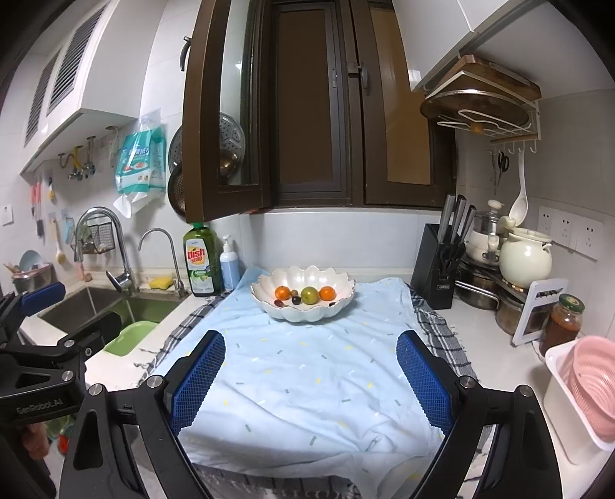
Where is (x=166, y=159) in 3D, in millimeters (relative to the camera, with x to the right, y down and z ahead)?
(-530, -384, 687)

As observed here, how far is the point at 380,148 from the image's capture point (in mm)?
708

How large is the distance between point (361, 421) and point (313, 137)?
864 mm

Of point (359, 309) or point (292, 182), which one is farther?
point (292, 182)

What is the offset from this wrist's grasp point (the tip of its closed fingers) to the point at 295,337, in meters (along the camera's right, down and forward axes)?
(-0.038, 0.130, 0.388)

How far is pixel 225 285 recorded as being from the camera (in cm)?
75.7

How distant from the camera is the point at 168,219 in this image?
2.511 ft

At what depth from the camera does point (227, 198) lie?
0.545 meters

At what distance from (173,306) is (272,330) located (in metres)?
0.442

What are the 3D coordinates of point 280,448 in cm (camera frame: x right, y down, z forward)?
(-4.3, 25.2, 25.0)

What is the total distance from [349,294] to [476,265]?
396mm

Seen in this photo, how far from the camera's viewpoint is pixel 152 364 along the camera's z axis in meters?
0.393

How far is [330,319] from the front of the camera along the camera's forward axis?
58.9 centimetres

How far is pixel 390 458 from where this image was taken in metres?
0.216

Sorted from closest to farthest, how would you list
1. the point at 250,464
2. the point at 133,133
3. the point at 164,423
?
the point at 164,423 → the point at 250,464 → the point at 133,133

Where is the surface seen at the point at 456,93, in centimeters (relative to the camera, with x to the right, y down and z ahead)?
(31.2, -36.9, 33.8)

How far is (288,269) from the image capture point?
769 millimetres

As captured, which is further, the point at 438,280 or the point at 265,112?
the point at 265,112

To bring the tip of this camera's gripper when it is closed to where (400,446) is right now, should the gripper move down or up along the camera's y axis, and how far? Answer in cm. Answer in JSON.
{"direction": "down", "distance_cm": 20.9}

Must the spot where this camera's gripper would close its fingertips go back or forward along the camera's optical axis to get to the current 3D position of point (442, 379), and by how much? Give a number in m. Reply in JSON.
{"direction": "back", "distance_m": 0.058}

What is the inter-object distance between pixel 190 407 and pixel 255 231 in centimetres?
72.2

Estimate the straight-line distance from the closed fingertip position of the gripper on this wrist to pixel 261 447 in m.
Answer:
0.257

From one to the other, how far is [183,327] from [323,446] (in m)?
0.460

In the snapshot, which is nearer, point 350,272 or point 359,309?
point 359,309

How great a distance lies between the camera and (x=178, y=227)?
0.773 meters

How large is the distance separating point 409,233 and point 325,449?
0.671 meters

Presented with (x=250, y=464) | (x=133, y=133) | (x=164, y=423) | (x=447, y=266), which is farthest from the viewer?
(x=133, y=133)
